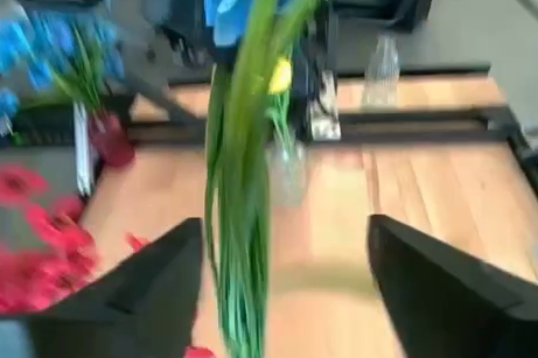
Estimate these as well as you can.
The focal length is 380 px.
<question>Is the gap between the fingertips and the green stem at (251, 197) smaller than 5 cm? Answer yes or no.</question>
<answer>Yes</answer>
